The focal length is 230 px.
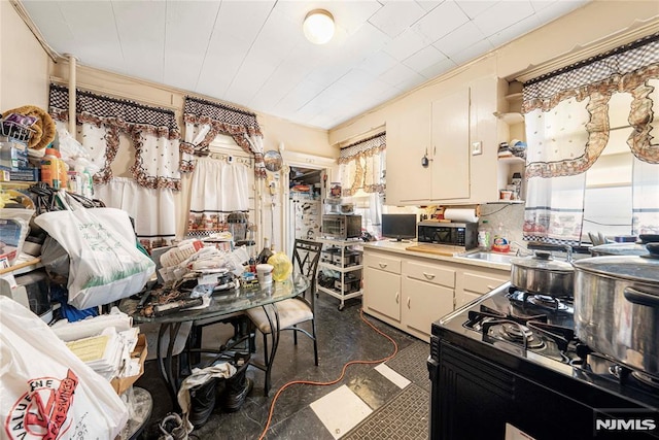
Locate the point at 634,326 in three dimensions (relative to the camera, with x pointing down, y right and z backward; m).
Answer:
(0.22, 0.64, -0.48)

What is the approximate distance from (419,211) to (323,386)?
2138 mm

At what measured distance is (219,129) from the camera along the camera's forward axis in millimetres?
2877

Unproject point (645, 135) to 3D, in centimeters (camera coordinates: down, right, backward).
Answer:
(-52, 196, -143)

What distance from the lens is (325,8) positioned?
5.23ft

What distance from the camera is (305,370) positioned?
5.98 feet

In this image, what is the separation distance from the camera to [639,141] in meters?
1.45

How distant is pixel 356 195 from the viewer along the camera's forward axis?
12.0ft

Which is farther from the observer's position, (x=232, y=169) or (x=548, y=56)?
(x=232, y=169)

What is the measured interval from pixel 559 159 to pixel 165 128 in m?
3.70

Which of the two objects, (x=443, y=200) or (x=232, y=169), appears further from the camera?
(x=232, y=169)

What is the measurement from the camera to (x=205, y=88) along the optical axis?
8.59ft

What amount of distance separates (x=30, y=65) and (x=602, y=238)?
3999mm

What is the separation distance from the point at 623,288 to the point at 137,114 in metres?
3.53

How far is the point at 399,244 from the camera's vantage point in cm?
269

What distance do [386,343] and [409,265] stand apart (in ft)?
2.55

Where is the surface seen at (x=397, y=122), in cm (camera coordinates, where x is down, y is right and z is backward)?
(-117, 82, -275)

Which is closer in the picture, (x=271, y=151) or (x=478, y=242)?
(x=478, y=242)

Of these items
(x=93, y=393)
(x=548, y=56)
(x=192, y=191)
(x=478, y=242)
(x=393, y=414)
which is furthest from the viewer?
(x=192, y=191)

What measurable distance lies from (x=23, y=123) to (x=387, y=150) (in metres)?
2.88

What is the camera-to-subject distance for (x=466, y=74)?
2201 millimetres

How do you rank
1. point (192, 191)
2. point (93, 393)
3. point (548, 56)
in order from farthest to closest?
1. point (192, 191)
2. point (548, 56)
3. point (93, 393)

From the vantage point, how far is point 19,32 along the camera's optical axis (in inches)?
62.7
